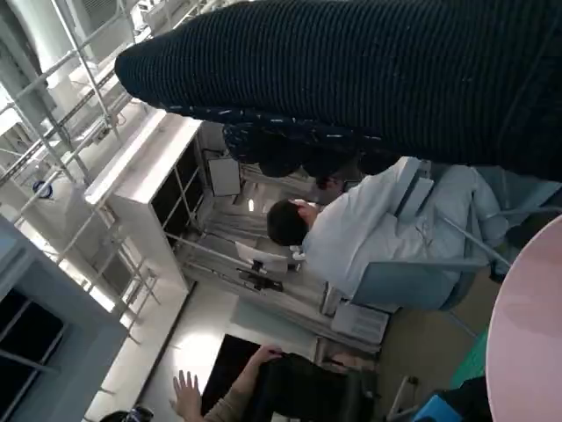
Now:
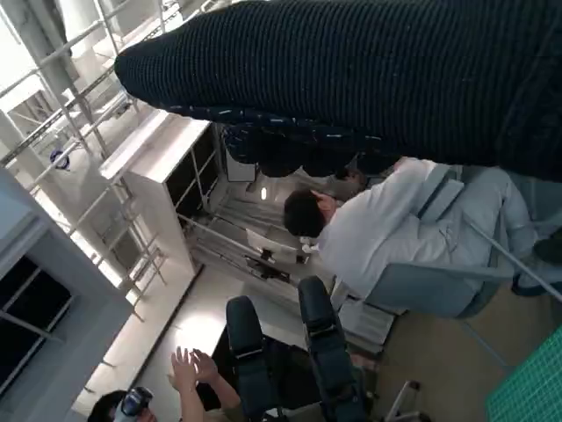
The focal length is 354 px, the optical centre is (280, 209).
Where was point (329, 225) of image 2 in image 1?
[312, 230]
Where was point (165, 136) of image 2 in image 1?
[147, 157]
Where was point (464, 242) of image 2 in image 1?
[440, 236]
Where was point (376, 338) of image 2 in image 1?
[373, 338]
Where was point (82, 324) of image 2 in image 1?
[77, 353]
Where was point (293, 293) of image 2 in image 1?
[287, 301]
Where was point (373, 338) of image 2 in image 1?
[370, 339]
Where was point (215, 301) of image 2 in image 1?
[211, 317]
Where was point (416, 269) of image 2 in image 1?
[397, 265]
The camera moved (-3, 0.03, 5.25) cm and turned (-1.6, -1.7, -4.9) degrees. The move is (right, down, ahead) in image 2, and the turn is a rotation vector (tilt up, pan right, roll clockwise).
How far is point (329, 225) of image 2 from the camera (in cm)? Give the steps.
Same point in image 1: (312, 230)
Lens distortion: small
With the camera's turn undone = (312, 230) rotated by (1.6, 1.7, 4.9) degrees = (321, 223)
Parallax in x = 321 - 329 = -8 px, too small to triangulate
Depth by eye ≈ 139.5 cm
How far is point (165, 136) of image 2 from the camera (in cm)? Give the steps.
Same point in image 1: (147, 157)
Lens distortion: small
With the camera's turn undone = (147, 157) rotated by (1.6, 1.7, 4.9) degrees = (164, 137)
Parallax in x = 164 - 165 = -1 px, too small to triangulate
Depth by eye ≈ 347.4 cm
